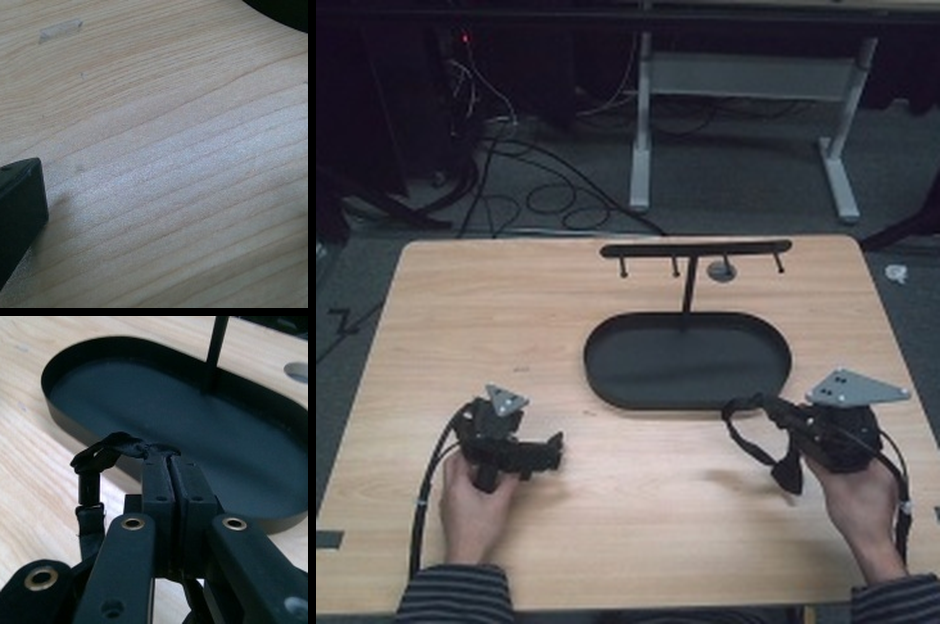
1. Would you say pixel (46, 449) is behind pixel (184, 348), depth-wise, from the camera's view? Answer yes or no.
No.
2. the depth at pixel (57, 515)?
21.7 cm.
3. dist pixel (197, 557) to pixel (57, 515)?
16.3 cm.
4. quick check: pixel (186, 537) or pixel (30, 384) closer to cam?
Pixel (186, 537).
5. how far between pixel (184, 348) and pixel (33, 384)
20.3 cm.
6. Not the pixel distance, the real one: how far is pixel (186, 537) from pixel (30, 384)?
30.9 cm.
